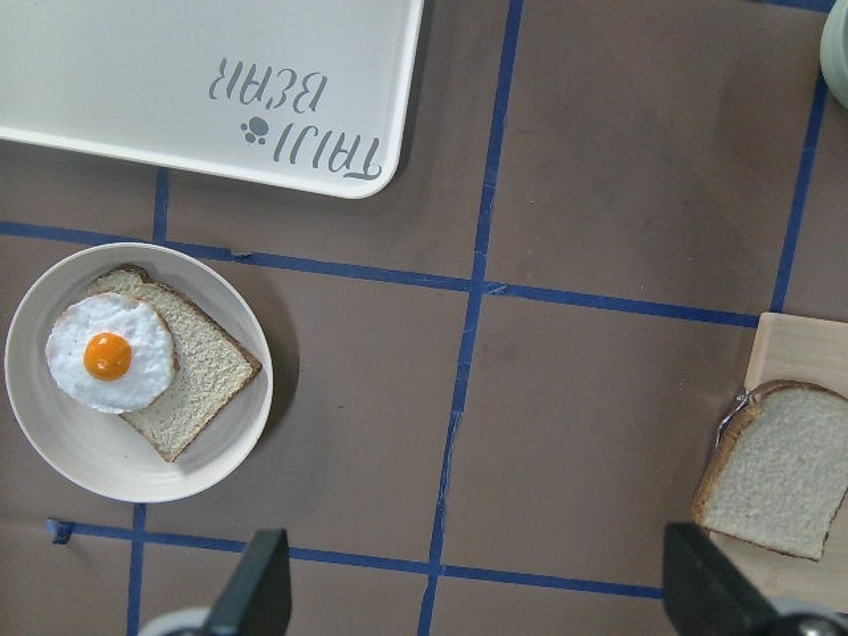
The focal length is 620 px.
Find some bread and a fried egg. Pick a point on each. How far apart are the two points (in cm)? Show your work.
Bread: at (770, 493), depth ≈ 48.2 cm
Fried egg: at (110, 345), depth ≈ 44.8 cm
Offset across the image ≈ 51.3 cm
Depth offset = 48.2 - 44.8 = 3.4 cm
Total distance = √(offset across the image² + depth offset²) = √(51.3² + 3.4²) = 51.4 cm
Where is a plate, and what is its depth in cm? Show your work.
Pixel: (93, 447)
Edges: (138, 244), (138, 501)
Size in pixels = 501 - 244 = 257 px
Actual size ≈ 19.8 cm
Depth = focal length × actual size / size in pixels = 620 × 19.8 / 257 = 47.8 cm
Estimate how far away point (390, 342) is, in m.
0.482
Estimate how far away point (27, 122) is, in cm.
45.2
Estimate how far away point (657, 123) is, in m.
0.458
